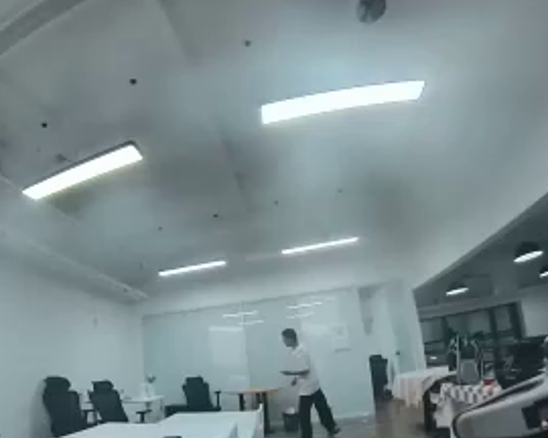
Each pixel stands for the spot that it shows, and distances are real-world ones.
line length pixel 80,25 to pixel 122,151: 1.11 m
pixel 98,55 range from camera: 2.31 m
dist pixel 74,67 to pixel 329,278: 5.38 m
